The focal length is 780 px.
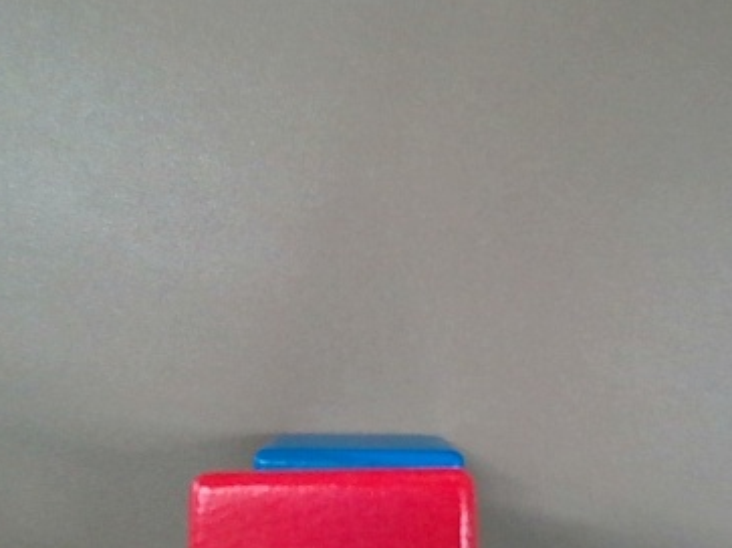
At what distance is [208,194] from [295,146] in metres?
0.029

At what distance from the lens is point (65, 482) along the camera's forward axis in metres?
0.221

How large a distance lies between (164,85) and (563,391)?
0.147 m

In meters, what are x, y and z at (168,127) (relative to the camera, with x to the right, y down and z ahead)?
(-0.057, -0.042, 0.234)

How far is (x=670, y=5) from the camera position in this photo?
0.241m

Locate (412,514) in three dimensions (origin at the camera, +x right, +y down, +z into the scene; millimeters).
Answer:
(9, 45, 141)

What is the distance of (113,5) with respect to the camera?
23.9cm

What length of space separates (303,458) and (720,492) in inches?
4.99

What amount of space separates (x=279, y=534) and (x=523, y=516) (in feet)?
0.345

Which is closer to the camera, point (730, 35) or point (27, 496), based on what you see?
point (27, 496)

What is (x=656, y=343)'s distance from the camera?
0.749 feet

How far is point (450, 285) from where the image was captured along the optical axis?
0.753ft

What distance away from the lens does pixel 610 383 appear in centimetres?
22.7

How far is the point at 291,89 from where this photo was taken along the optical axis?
23.6 cm

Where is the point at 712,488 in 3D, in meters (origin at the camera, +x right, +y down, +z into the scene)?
(0.104, 0.064, 0.223)

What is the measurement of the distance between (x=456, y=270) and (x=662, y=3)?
104 millimetres

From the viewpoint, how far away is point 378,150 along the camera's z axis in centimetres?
23.4

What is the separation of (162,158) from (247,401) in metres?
0.075

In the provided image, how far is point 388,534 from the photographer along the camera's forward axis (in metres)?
0.140
